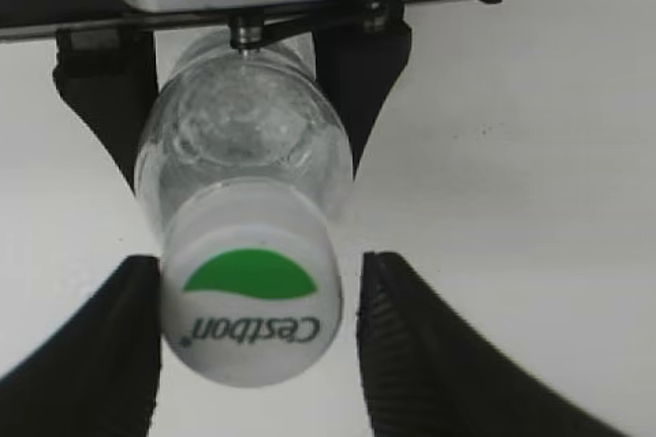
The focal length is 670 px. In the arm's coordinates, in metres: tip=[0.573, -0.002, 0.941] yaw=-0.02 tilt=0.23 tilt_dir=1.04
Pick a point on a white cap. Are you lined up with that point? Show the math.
White cap: pixel (250, 303)
Where the gripper would land: (264, 304)
Gap right in the picture ≈ -0.004 m
Gap up in the picture ≈ 0.004 m
Picture right, in the arm's axes = (cos(yaw), sin(yaw)) = (cos(-0.02), sin(-0.02)) = (1.000, -0.020)
Picture up, in the arm's axes = (-sin(yaw), cos(yaw)) = (0.020, 1.000)
Move = gap right · picture right + gap up · picture up = -0.004 · (1.000, -0.020) + 0.004 · (0.020, 1.000) = (-0.004, 0.004) m
Goal = tip + move = (0.573, -0.002) + (-0.004, 0.004) = (0.569, 0.002) m
Distance to move = √((-0.004)² + 0.004²) = 0.006 m
Lined up (within 0.02 m)? 0.006 < 0.02, so yes
